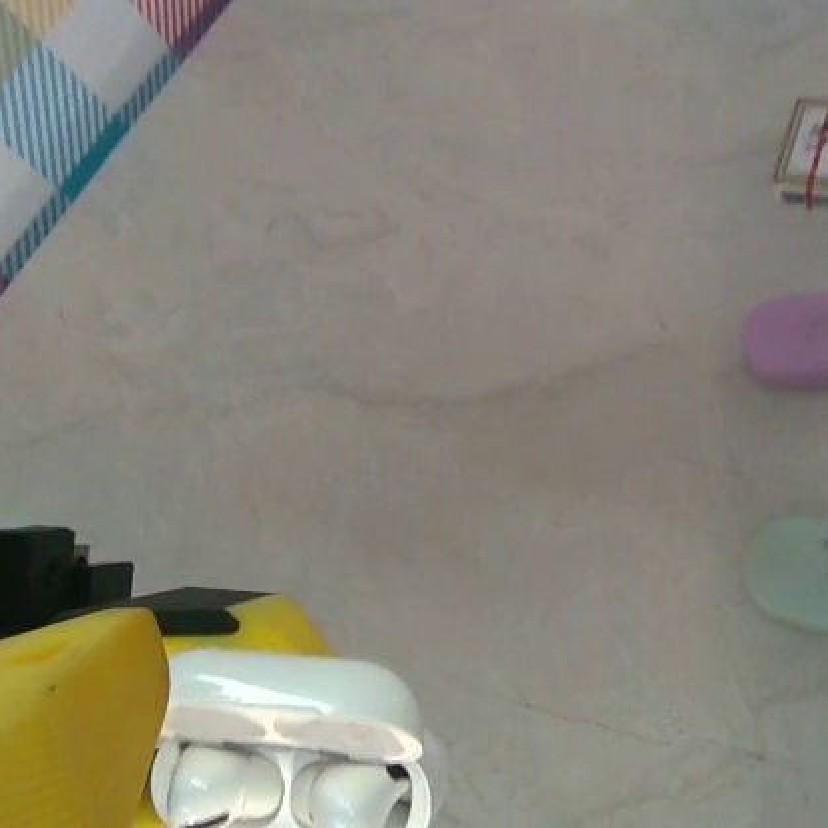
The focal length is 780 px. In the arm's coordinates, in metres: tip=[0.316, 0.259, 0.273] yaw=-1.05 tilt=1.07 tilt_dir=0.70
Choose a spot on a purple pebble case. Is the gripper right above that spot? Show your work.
Purple pebble case: pixel (813, 339)
Spot straight below the gripper: (715, 793)
Offset right in the picture ≈ 0.071 m
Offset up in the picture ≈ 0.172 m
Picture right, in the arm's axes = (cos(yaw), sin(yaw)) = (cos(-1.05), sin(-1.05)) = (0.498, -0.867)
Picture up, in the arm's axes = (-sin(yaw), cos(yaw)) = (0.867, 0.498)
Move = offset right × picture right + offset up × picture up = 0.071 × (0.498, -0.867) + 0.172 × (0.867, 0.498) = (0.184, 0.024) m
Goal = tip + move = (0.316, 0.259) + (0.184, 0.024) = (0.500, 0.283) m
Length of the move = √(0.184² + 0.024²) = 0.186 m
Lined up (within 0.02 m)? 0.186 ≥ 0.02, so no
